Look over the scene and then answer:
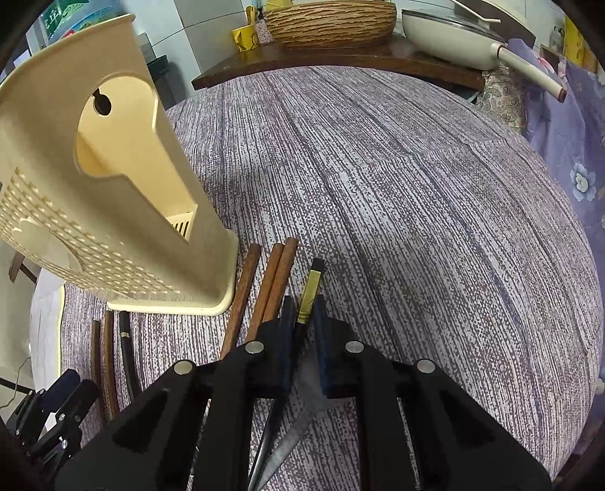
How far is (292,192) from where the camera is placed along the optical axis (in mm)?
176

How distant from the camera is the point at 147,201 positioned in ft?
0.23

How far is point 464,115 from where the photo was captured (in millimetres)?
215

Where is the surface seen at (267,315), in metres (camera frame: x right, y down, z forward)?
(-0.021, 0.041, 0.128)

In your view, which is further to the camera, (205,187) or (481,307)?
(205,187)

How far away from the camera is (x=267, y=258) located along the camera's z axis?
5.90 inches

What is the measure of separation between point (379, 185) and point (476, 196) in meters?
0.09

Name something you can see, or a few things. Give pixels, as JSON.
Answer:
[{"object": "gold band", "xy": [311, 291]}]

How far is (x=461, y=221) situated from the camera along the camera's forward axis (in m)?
0.14

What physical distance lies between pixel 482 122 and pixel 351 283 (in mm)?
286

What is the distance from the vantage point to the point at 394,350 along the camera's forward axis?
0.11m

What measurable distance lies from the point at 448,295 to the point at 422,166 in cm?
11.2

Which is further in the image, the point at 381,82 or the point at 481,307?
the point at 381,82

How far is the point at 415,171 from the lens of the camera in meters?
0.17

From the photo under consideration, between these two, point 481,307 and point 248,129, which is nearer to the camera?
point 481,307

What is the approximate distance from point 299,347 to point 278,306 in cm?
2.7

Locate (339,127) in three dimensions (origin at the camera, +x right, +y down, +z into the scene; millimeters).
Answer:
(37, -119, 215)

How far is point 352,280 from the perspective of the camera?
0.438ft
